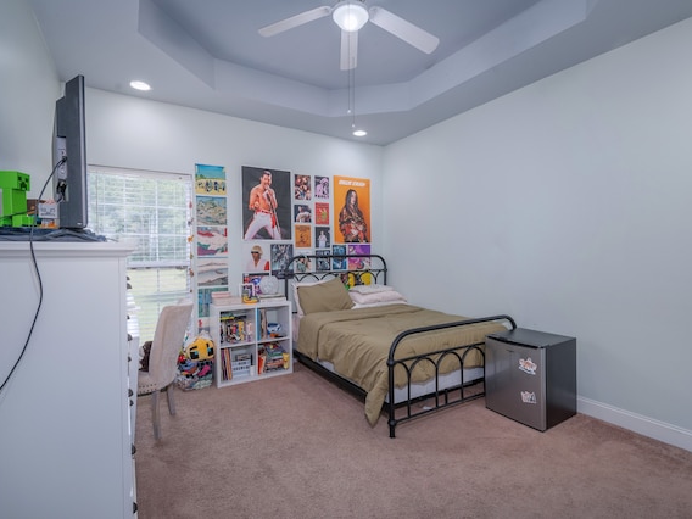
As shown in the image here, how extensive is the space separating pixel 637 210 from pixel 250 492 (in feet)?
10.2

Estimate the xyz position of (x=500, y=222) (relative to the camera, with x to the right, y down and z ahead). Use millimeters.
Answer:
(1513, -363, 3484)

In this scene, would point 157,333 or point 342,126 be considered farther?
point 342,126

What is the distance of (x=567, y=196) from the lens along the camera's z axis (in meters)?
2.92

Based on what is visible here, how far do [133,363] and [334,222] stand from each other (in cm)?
290

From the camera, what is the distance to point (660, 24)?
232 cm

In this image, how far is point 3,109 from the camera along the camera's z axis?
1.82 metres

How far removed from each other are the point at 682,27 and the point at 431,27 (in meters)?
1.65

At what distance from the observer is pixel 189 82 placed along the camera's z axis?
3181mm

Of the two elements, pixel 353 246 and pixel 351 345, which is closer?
pixel 351 345

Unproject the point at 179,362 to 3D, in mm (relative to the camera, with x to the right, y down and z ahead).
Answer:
(-1578, 981, 3495)

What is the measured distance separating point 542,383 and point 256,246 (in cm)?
307

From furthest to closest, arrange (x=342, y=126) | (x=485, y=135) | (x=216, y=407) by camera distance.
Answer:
(x=342, y=126) → (x=485, y=135) → (x=216, y=407)

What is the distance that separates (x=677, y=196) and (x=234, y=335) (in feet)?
12.3

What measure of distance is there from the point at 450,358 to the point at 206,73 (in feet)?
10.5

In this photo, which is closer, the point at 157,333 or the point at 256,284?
the point at 157,333

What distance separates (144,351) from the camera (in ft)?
9.67

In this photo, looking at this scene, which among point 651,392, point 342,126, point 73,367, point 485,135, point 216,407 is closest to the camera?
point 73,367

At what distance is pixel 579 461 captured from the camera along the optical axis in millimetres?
2152

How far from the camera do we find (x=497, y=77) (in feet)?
10.0

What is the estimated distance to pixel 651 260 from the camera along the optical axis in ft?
8.01

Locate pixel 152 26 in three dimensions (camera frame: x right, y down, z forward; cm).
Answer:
(-136, -165, 260)

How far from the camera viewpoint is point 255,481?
2.07 meters
